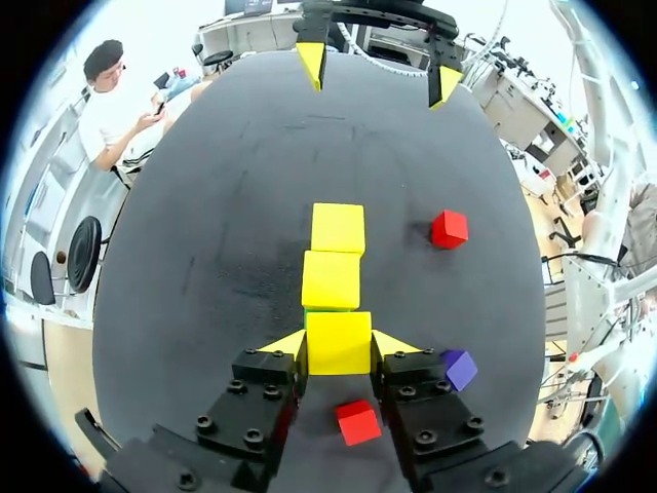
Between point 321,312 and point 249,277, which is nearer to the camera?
point 321,312

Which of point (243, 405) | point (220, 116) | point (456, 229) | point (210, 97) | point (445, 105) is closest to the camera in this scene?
point (243, 405)

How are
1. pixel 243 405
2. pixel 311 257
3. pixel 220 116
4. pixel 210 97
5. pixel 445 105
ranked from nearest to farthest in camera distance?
1. pixel 243 405
2. pixel 311 257
3. pixel 220 116
4. pixel 210 97
5. pixel 445 105

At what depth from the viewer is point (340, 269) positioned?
0.12 meters

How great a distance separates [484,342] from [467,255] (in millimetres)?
109

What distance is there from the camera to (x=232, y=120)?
0.27 m

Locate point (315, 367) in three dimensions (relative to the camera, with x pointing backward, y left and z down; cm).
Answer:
(-9.6, 1.1, 5.7)

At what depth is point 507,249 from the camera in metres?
0.24

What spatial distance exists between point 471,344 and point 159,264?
1.208ft

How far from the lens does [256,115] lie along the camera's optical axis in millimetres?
280

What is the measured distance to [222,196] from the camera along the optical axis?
0.22 m

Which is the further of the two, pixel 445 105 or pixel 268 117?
pixel 445 105

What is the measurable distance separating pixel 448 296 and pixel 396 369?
0.17 m

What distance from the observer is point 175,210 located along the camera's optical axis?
0.21 meters

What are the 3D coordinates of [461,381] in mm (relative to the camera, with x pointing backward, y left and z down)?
(-151, -115, 122)

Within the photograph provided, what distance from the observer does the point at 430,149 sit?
28.6 cm

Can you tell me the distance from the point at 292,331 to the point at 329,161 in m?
0.20

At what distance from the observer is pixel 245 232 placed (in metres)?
0.21

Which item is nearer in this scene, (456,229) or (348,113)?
(456,229)

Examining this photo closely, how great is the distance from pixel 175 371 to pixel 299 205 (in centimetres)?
23.0

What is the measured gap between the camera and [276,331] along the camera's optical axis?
0.601ft

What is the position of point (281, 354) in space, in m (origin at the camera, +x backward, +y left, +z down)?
(-0.079, 0.023, 0.042)

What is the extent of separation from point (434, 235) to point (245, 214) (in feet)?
0.69
